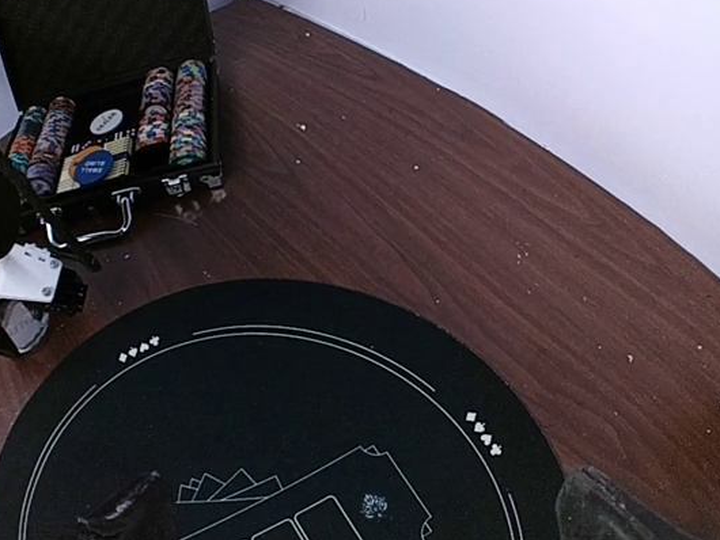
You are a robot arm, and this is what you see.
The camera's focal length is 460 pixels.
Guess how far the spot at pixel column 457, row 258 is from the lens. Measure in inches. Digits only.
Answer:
16.1
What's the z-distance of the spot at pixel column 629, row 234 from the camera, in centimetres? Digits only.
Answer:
42.2
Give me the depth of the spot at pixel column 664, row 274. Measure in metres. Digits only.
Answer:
0.396
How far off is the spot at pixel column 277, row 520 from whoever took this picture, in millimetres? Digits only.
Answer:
291
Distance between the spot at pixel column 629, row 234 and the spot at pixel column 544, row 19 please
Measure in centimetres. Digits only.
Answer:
23.7
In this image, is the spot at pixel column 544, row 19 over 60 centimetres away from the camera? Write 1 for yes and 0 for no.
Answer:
0
